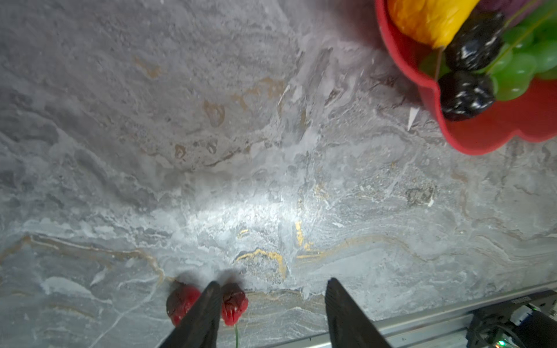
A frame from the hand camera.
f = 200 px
How should I move — left/right, up/down — so the gripper aims at the fruit bowl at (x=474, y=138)? Use cm. -> Right by 14.3 cm; up by 5.1 cm.
Is the fruit bowl beyond where the jaws end up after a 3.4 cm advance along their pointing direction? -> Yes.
